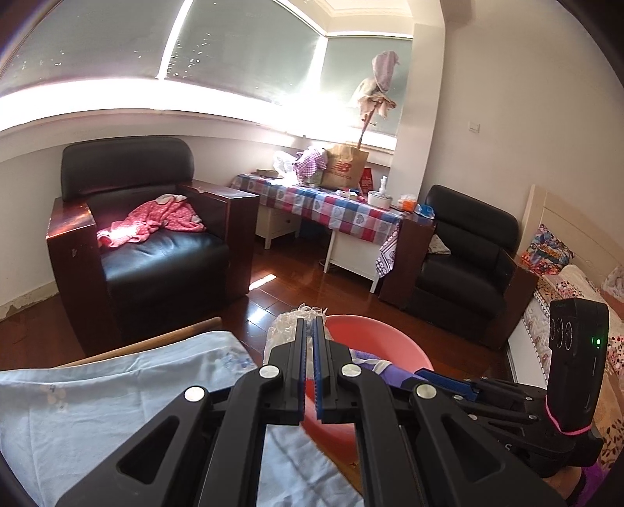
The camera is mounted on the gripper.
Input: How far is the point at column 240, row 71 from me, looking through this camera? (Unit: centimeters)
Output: 127.2
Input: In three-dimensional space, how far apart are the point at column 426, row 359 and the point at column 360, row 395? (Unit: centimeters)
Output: 32.5
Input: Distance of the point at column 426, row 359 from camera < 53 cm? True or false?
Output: True
